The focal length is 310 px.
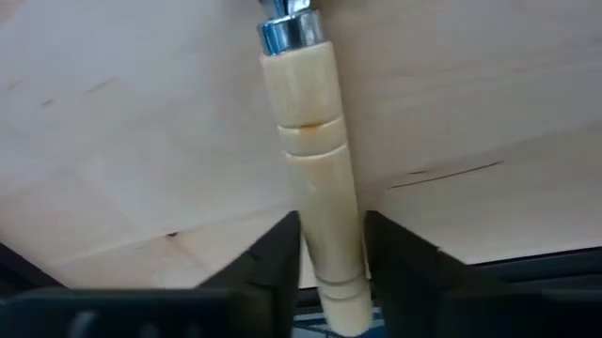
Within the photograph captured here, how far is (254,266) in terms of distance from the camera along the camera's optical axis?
64mm

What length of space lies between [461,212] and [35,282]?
0.22 metres

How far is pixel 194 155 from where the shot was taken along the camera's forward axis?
0.334ft

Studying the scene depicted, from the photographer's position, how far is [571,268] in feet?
0.34

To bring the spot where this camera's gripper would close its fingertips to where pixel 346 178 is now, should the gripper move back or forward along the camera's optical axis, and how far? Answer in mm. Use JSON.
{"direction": "back", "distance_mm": 24}

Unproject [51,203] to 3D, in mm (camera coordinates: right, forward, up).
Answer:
(-111, 133, -14)

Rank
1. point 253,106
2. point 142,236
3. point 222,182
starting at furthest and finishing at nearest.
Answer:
point 142,236 > point 222,182 > point 253,106

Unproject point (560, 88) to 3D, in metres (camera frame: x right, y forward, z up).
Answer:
(0.059, 0.070, 0.019)

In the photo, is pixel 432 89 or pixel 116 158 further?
pixel 116 158

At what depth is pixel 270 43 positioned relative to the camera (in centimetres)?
6.9

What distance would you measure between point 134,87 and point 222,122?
0.090 feet

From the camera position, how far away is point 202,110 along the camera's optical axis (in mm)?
90

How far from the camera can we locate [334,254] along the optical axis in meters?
0.10

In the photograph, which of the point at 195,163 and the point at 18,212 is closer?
the point at 195,163

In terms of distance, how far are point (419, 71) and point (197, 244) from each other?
0.363 ft

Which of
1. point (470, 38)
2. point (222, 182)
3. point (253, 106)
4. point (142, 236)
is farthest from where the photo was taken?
point (142, 236)

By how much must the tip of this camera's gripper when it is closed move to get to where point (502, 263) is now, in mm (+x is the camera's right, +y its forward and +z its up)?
(63, 1, -14)

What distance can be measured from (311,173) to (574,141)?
0.221 ft

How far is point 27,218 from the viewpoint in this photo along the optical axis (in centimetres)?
14.4

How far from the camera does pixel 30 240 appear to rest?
156 millimetres

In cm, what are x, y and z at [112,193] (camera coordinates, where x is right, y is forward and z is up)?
(-7.7, 12.2, -0.9)

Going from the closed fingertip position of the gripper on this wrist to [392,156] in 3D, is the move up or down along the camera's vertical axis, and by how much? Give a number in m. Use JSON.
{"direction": "up", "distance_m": 0.024}

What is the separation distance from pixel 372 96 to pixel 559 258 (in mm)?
89

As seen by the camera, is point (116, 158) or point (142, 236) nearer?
point (116, 158)

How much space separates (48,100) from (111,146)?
0.02 metres

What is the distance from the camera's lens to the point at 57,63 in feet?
0.29

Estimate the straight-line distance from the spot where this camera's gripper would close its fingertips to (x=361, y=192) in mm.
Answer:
19
